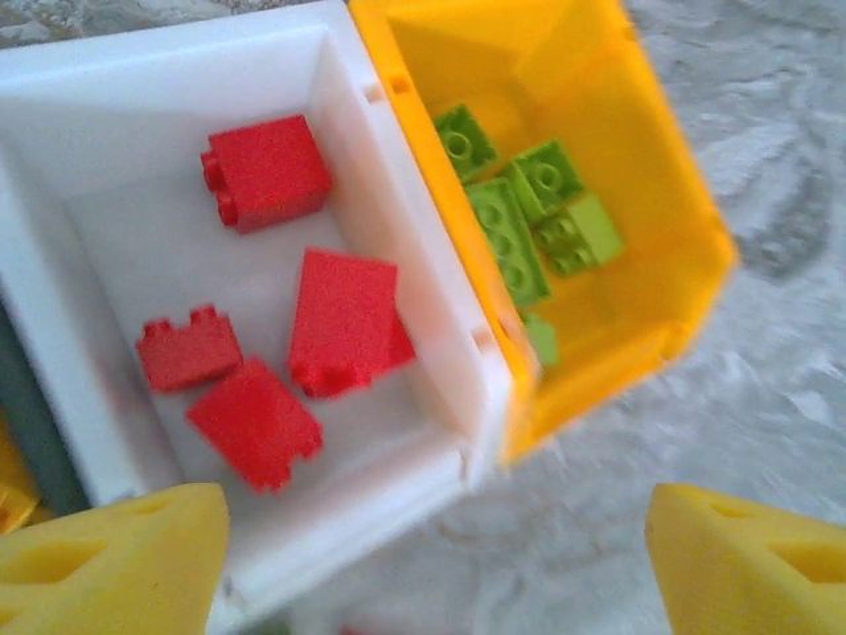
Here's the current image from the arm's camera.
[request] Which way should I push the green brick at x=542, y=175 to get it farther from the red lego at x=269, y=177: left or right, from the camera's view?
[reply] right
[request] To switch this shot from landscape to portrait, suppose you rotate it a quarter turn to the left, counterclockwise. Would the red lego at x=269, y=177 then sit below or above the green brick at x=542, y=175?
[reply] below
